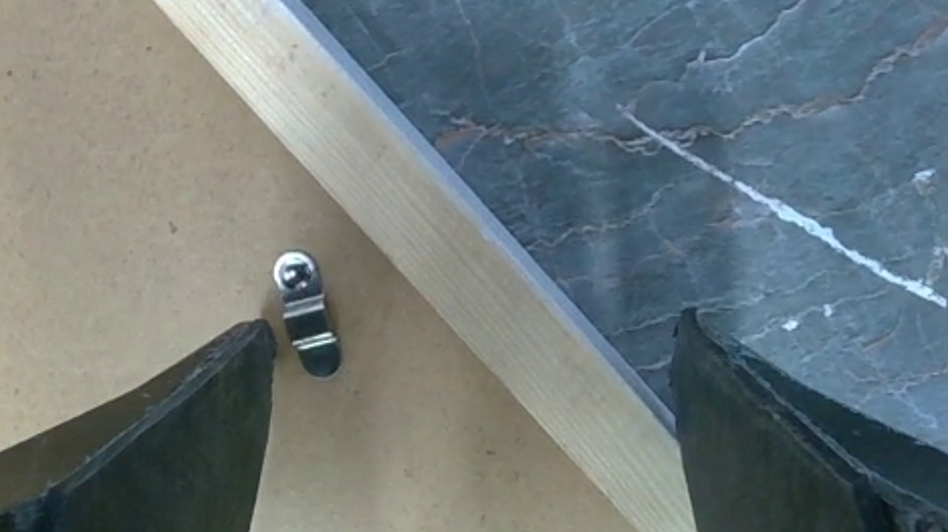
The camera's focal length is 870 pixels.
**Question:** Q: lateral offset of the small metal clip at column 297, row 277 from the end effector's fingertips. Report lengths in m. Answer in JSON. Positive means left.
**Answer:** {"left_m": 0.031}

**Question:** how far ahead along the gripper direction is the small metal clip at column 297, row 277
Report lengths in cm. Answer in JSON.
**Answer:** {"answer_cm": 1.3}

